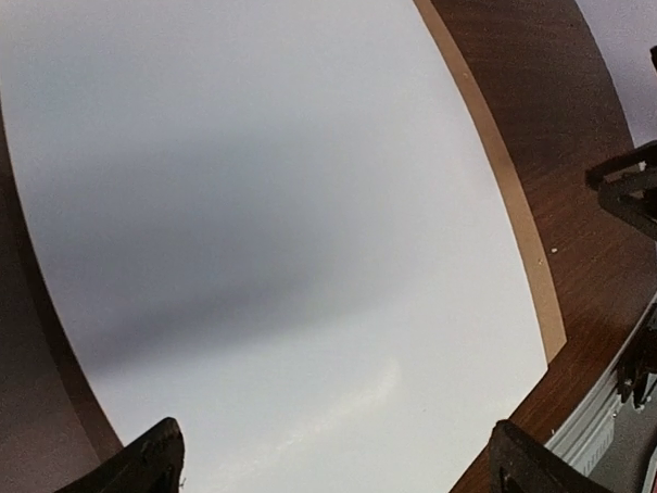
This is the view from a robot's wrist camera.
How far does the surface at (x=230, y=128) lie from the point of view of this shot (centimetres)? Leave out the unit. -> 18.6
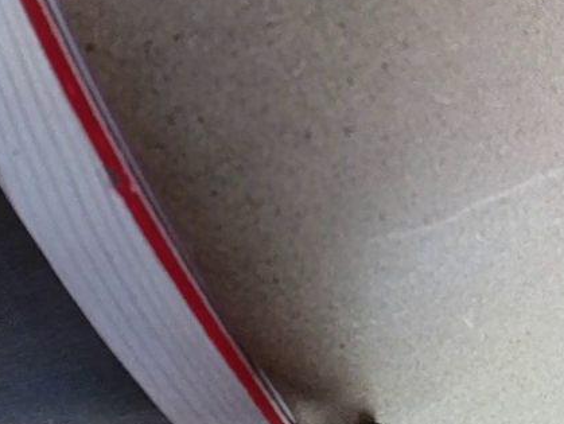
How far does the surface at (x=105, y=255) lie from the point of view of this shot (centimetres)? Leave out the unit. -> 5.8
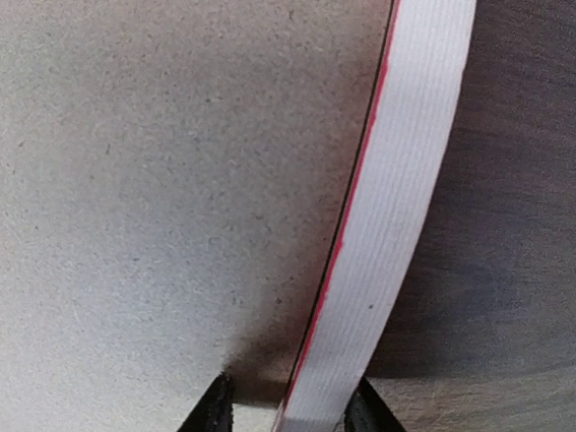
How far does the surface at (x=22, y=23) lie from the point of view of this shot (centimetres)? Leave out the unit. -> 7.9
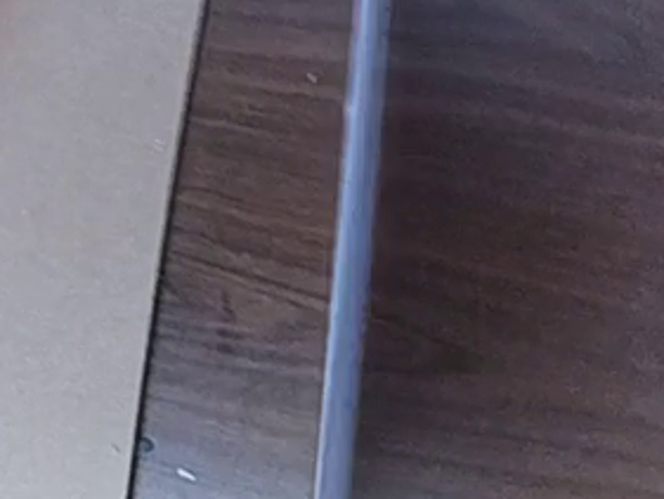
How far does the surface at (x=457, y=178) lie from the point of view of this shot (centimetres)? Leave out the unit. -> 41.3
